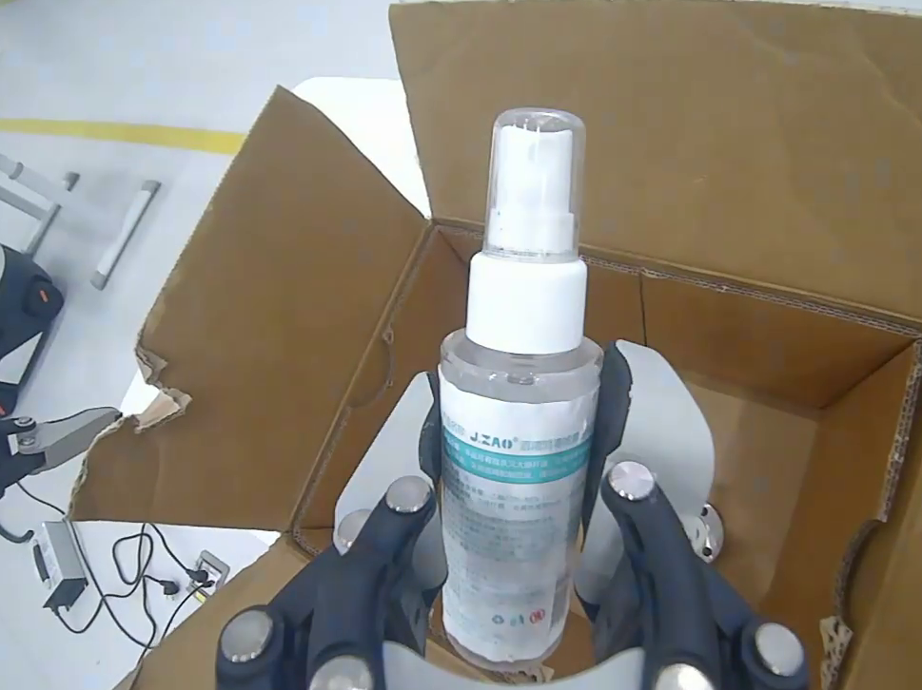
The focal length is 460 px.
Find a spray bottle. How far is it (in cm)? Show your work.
Position in the image: (521, 371)
Endpoints: (439, 380), (596, 398)
Size in the image = √((596 − 439)² + (398 − 380)²) = 158 px
True size ≈ 3.7 cm
Depth = focal length × true size ÷ size in the image = 460 × 3.7 ÷ 158 = 10.8 cm
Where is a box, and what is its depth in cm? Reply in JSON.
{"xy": [813, 190], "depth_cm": 18.6}
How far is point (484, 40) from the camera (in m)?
0.21
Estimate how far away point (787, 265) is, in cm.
21.7
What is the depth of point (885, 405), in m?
0.23
